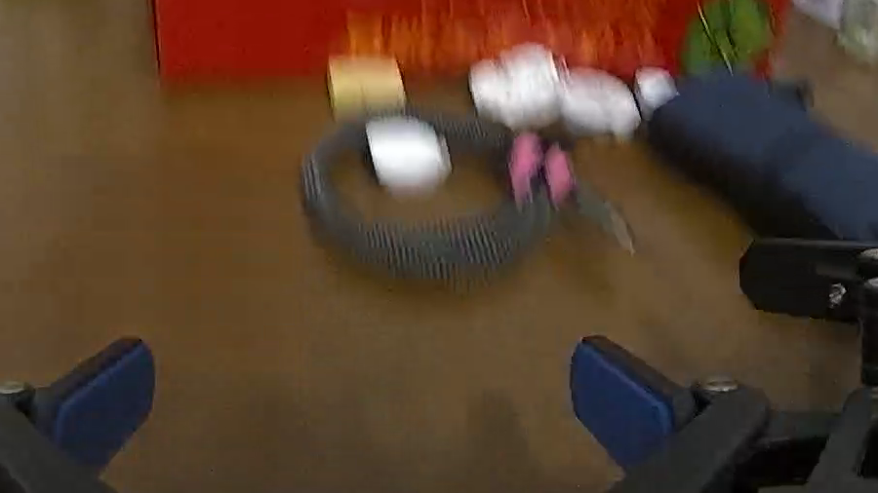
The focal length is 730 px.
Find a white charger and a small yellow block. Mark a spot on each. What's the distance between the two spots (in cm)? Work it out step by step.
White charger: at (404, 154), depth: about 27.1 cm
Small yellow block: at (367, 83), depth: about 31.6 cm
Difference in the image plane: about 3.5 cm
Depth difference = 31.6 - 27.1 = 4.5 cm
Straight-line distance = sqrt(difference in the image plane^2 + depth difference^2) = sqrt(3.5^2 + 4.5^2) = 5.7 cm
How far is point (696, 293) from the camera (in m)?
0.231
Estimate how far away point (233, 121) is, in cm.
30.6
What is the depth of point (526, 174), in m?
0.259
